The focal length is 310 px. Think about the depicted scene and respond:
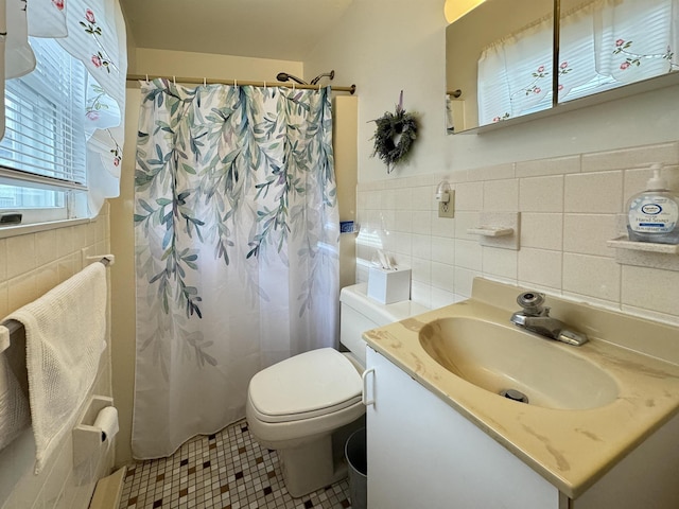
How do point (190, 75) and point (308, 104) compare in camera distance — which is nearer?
point (308, 104)

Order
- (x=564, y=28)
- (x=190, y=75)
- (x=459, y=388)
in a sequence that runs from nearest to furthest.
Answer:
(x=459, y=388)
(x=564, y=28)
(x=190, y=75)

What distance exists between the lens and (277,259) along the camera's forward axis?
1.69m

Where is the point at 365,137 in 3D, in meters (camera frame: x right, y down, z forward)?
(0.14, -0.64, 1.70)

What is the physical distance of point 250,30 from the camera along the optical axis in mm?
1935

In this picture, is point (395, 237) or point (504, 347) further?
point (395, 237)

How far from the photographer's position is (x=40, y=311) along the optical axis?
22.8 inches

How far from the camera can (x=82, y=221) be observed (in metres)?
1.02

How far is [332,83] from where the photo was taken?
6.52ft

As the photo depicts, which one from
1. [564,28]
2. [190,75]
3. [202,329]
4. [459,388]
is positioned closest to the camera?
[459,388]

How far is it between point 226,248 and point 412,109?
111 centimetres

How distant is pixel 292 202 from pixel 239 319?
701 mm

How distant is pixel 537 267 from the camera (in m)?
0.92

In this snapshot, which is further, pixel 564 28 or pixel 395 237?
pixel 395 237

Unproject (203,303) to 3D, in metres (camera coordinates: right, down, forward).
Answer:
(-0.70, 0.25, 1.58)

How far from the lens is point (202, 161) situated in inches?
60.2

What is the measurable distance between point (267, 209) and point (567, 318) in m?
1.35

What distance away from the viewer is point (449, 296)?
1.20 m

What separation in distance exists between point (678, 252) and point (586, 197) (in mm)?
233

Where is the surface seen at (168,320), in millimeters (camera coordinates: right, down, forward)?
(-838, 324, 1512)

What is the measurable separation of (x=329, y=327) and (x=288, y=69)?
1994 millimetres

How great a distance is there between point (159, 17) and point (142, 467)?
239 centimetres

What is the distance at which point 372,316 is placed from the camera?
1.30 m
